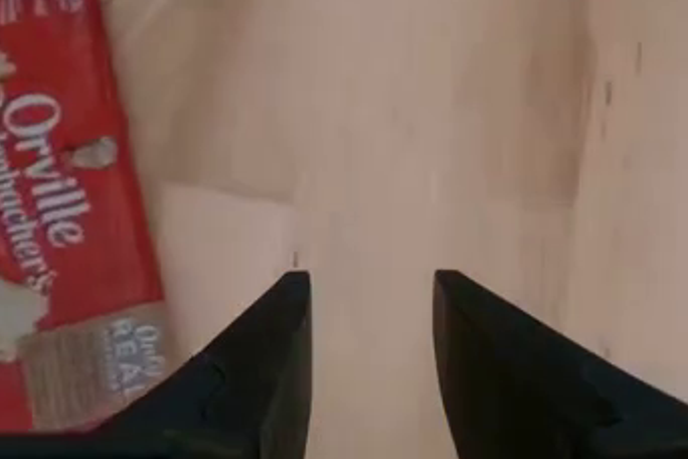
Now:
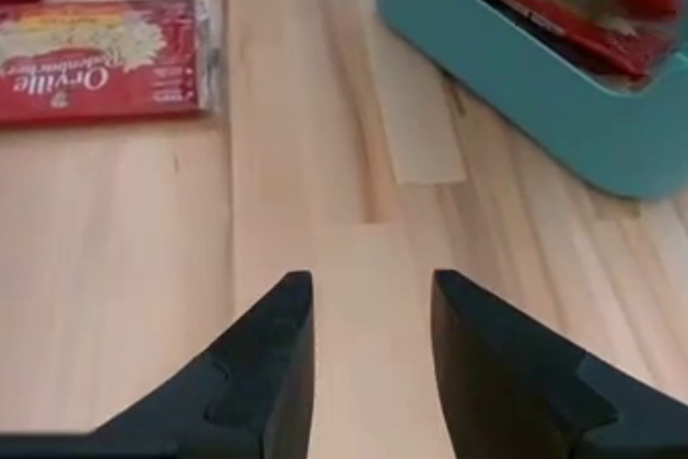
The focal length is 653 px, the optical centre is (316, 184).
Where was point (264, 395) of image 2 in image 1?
on the gripper
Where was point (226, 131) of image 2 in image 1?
out of view
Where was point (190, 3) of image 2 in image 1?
out of view
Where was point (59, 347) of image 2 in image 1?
out of view
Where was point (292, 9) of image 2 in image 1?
out of view
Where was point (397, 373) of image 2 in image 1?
out of view
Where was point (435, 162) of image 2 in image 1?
out of view
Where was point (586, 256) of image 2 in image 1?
out of view
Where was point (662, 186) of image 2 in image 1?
out of view
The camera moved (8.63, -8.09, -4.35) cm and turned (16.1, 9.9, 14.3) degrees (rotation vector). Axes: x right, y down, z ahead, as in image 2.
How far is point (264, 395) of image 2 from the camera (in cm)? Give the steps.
Same point in image 1: it moves with the camera, so can't triangulate
Depth ≈ 6.4 cm
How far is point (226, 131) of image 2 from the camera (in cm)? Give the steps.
Same point in image 1: out of view, so can't triangulate
Depth ≈ 38.8 cm
